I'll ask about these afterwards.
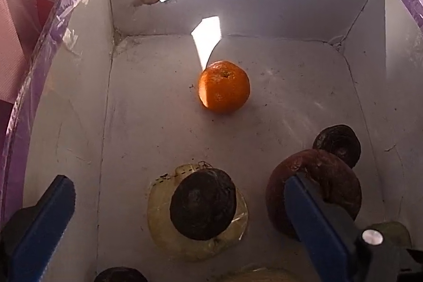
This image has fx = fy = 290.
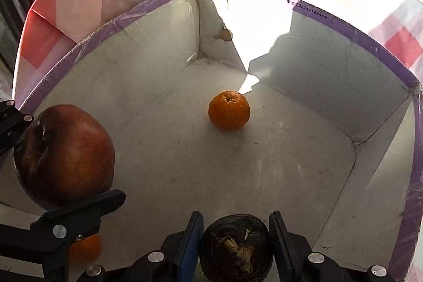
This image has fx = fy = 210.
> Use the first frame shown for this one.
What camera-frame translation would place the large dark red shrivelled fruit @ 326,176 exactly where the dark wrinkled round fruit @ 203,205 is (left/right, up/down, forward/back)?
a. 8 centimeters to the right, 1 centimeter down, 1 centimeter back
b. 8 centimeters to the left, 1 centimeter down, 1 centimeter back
b.
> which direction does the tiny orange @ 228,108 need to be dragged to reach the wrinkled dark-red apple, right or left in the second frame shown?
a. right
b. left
b.
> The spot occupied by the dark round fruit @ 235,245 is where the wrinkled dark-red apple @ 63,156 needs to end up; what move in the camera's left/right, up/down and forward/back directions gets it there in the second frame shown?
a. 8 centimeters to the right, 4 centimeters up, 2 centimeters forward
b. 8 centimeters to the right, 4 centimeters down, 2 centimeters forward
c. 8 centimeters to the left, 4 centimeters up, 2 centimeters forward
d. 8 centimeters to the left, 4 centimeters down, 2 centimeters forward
b.
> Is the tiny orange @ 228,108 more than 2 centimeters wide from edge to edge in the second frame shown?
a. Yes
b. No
a.
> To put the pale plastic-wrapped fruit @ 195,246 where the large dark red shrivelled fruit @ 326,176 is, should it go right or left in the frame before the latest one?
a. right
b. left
a.
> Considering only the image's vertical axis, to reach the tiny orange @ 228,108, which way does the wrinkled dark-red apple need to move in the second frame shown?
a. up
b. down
a.
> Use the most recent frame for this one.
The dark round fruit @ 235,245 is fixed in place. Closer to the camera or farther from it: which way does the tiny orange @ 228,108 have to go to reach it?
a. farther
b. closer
b.
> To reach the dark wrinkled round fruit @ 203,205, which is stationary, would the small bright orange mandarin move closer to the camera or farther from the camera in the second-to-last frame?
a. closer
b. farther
a.
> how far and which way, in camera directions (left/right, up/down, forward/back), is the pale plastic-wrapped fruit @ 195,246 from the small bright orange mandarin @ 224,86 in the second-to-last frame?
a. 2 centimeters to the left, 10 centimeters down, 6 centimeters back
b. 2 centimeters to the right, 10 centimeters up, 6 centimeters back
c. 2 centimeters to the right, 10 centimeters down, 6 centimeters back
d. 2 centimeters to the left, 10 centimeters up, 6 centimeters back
a.
